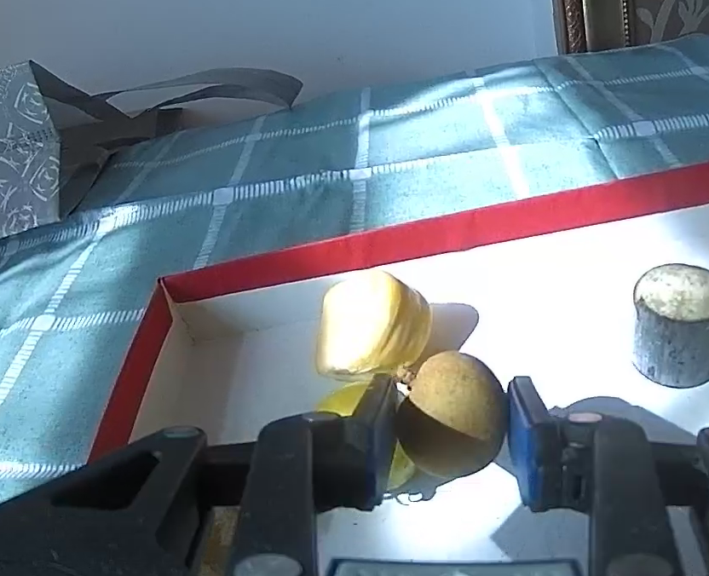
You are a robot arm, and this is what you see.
Operator: Along the viewing direction, how far away is point (286, 181) in cm? Answer in JSON.
Robot: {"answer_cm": 40.8}
Operator: Which is closer: point (692, 9), point (406, 331)? Answer in JSON.
Robot: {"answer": "point (406, 331)"}
Operator: From where this photo was taken, how far away is point (227, 55) in cm? Answer in JSON.
Robot: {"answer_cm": 65.3}
Operator: Estimate depth: point (468, 277). (in cm) Answer in JSON.
Robot: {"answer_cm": 25.7}
